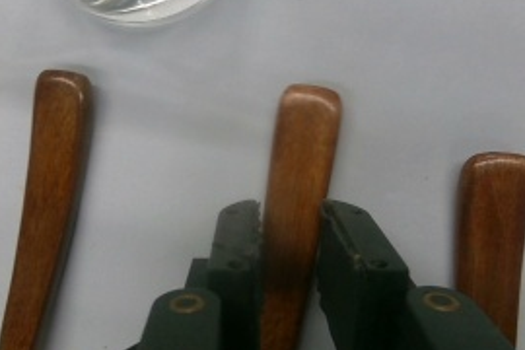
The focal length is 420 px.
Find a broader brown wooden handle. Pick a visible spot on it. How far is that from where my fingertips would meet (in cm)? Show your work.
Where the fingertips would meet: at (286, 231), depth ≈ 11.2 cm
Broader brown wooden handle: at (63, 86), depth ≈ 11.2 cm
Forward = object depth − fingertip depth = 11.2 − 11.2 = 0.0 cm
Right of the fingertips ≈ -5.9 cm
Down from the fingertips ≈ -3.9 cm
Straight-line distance = √(forward² + right² + down²) = √(0.0² + (-5.9)² + (-3.9)²) = 7.1 cm
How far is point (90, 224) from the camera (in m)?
0.119
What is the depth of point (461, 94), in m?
0.106
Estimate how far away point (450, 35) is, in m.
0.107
